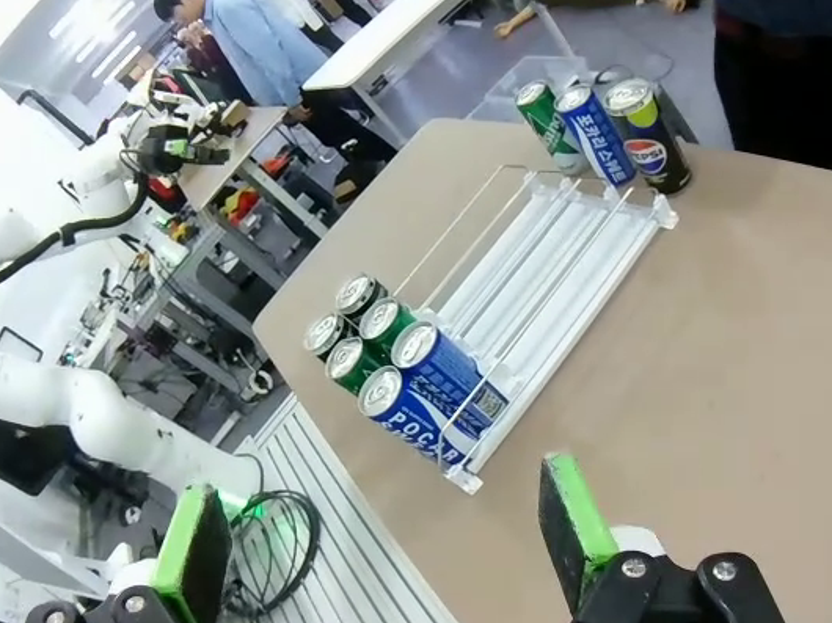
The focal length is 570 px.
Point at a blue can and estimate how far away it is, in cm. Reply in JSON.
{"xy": [388, 404], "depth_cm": 50.6}
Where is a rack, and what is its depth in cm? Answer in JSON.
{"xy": [528, 286], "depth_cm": 67.8}
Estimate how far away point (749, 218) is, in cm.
53.0
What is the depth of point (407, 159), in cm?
112.9
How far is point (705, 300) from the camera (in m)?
0.515
